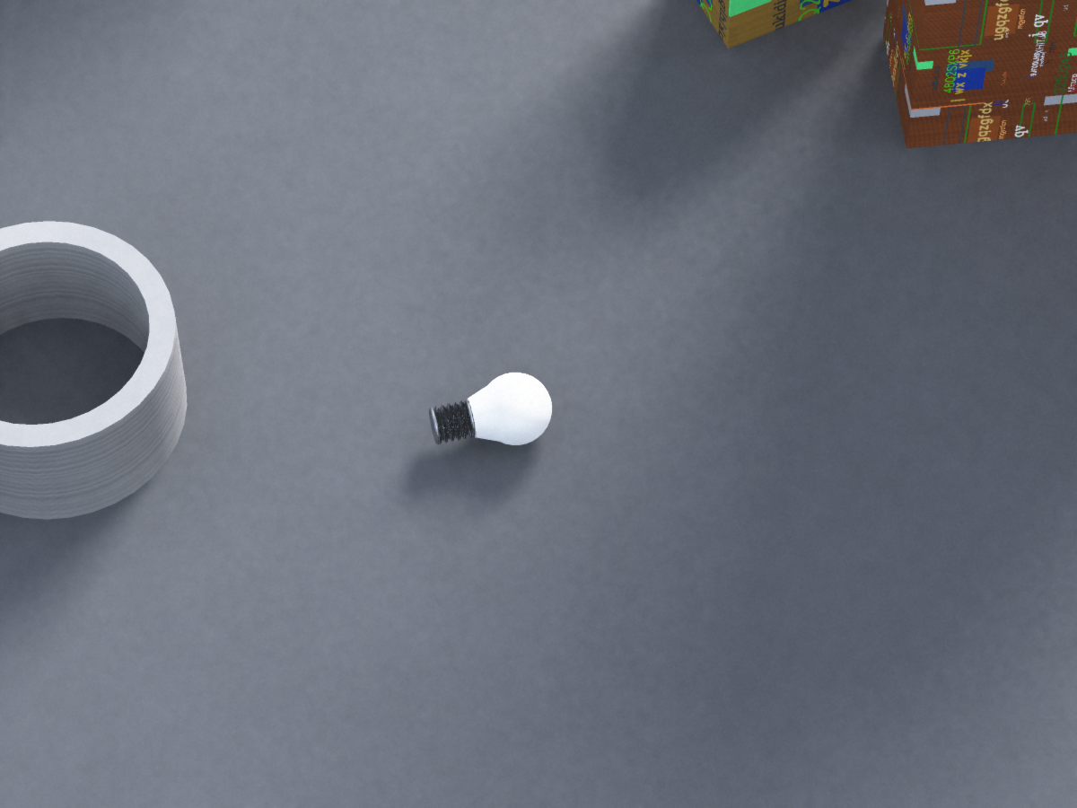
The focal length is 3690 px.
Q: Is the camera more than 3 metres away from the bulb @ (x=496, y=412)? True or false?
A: false
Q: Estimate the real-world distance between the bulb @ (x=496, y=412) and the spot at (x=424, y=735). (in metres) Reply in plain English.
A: It's about 0.12 metres.
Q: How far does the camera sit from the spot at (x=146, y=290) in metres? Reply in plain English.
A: Its depth is about 1.28 metres.
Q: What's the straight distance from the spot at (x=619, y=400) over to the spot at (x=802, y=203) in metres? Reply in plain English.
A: Around 0.11 metres.
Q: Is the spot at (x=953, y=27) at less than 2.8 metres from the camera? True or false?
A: true
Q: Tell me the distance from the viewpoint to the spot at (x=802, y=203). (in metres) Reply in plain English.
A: Close to 1.36 metres.
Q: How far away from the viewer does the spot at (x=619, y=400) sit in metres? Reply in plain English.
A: Roughly 1.32 metres from the viewpoint.
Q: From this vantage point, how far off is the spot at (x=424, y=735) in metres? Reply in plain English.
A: The camera is 1.24 metres from the spot at (x=424, y=735).
